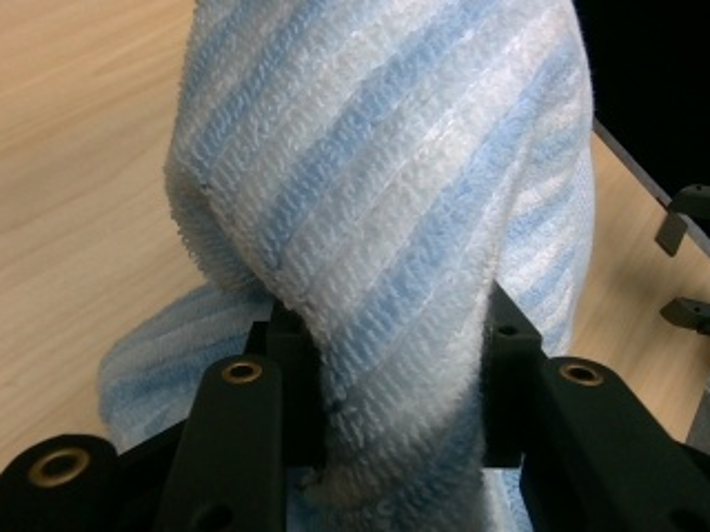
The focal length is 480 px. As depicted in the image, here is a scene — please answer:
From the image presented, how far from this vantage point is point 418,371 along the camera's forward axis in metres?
0.073

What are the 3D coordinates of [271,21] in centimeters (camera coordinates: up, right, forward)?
(4.1, -1.4, 7.9)

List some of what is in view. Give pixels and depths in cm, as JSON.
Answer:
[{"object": "towel", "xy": [402, 200], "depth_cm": 7.4}]

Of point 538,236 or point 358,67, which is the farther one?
point 538,236

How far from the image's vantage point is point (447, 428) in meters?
0.074

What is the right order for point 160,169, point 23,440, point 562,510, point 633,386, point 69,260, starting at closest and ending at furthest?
point 562,510 → point 23,440 → point 69,260 → point 160,169 → point 633,386

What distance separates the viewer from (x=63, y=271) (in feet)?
0.726

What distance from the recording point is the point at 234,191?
8.0cm

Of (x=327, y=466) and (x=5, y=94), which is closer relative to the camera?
(x=327, y=466)

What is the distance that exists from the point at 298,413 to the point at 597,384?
0.150 feet

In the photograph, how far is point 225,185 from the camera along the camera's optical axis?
0.081m

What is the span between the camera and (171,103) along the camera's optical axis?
275 mm

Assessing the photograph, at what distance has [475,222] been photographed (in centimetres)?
7.6

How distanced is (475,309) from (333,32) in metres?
0.050

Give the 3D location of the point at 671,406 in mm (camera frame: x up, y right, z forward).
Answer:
(-100, 225, 348)

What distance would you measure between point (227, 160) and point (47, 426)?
7.14 inches

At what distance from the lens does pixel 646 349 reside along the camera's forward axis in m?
0.360
